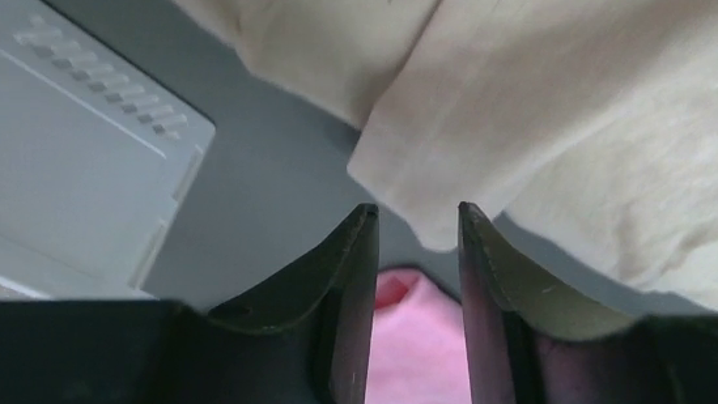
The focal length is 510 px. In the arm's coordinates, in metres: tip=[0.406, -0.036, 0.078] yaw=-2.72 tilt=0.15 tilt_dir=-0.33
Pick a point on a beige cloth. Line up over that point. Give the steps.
Beige cloth: pixel (573, 24)
Spot straight below the gripper: (430, 122)
Offset right in the image ~ 0.041 m
Offset up in the image ~ 0.038 m
Image right, in the arm's axes = (cos(yaw), sin(yaw)) = (cos(-2.72), sin(-2.72)) = (-0.912, -0.409)
Image up, in the arm's axes = (-sin(yaw), cos(yaw)) = (0.409, -0.912)
Move = offset right * image right + offset up * image up = 0.041 * (-0.912, -0.409) + 0.038 * (0.409, -0.912) = (-0.022, -0.051) m
Goal = tip + move = (0.406, -0.036) + (-0.022, -0.051) = (0.384, -0.087) m
Length of the move = sqrt((-0.022)**2 + (-0.051)**2) = 0.056 m
Lined up to begin with (within 0.02 m)? 0.056 >= 0.02, so no
